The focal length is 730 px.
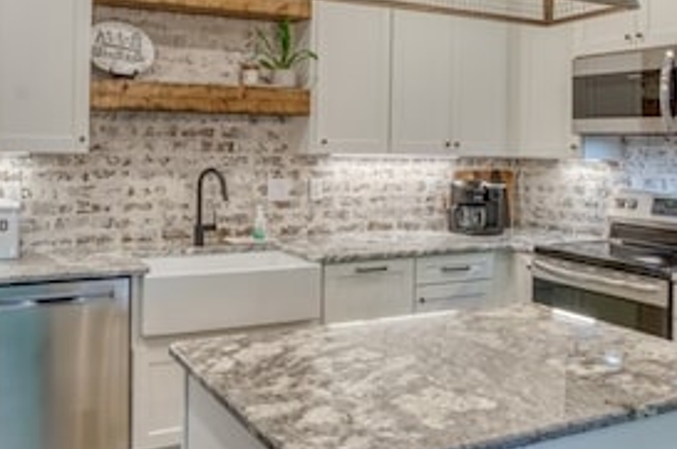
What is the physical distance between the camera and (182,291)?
326 cm

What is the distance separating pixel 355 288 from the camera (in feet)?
12.4

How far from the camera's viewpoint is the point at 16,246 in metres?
3.21

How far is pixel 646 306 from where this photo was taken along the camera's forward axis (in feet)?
11.3

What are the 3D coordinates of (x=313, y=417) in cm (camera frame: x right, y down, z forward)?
(-6, 38, 150)

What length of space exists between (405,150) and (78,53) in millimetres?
1902

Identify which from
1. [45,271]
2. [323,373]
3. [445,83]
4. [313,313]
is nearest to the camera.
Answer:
[323,373]

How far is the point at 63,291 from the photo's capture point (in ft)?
9.93

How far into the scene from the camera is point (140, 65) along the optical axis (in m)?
3.62

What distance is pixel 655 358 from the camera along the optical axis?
201 cm

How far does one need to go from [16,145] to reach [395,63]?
2089 millimetres

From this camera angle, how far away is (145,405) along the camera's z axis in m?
3.27

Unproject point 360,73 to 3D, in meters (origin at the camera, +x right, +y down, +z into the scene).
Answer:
(0.12, -0.85, 4.02)

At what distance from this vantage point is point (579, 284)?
3.78 meters

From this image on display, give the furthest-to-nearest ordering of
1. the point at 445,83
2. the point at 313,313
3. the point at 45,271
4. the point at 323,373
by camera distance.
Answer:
1. the point at 445,83
2. the point at 313,313
3. the point at 45,271
4. the point at 323,373

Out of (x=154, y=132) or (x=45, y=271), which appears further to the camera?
(x=154, y=132)

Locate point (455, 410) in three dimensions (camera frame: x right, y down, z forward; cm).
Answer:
(24, 38, 158)

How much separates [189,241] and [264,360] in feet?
7.07

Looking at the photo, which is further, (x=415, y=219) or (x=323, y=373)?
(x=415, y=219)

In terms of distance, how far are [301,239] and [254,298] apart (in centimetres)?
81

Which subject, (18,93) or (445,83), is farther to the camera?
(445,83)

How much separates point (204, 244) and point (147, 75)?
941mm

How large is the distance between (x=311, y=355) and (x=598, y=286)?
2200 millimetres
